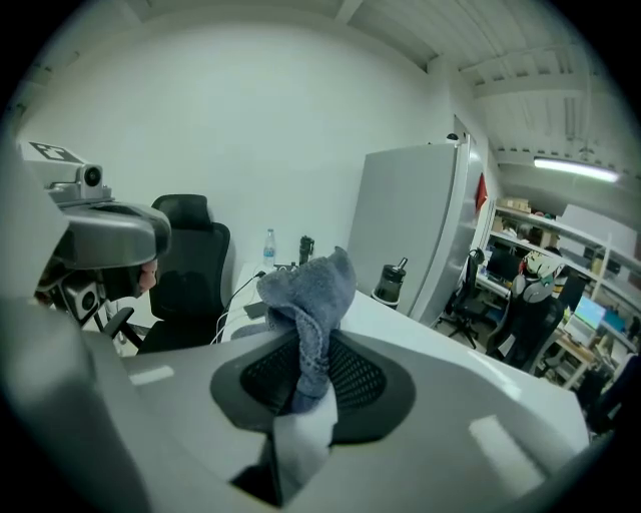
> Point (390, 188) vs point (230, 279), which is nearer the lens? Return JSON.
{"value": "point (390, 188)"}
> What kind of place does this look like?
An office or lab workspace
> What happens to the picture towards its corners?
It fades to black there, as with a fisheye lens.
> If I drew a straight line from point (230, 279) to the cloth seen at (307, 291), how long would it be? I need it in centimeters. Return JSON.
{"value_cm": 96.8}
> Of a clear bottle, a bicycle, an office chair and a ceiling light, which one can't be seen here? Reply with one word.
Bicycle
> Determine whether the cloth seen at (307, 291) is positioned at a distance of less than 6cm from the camera. Return JSON.
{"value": false}
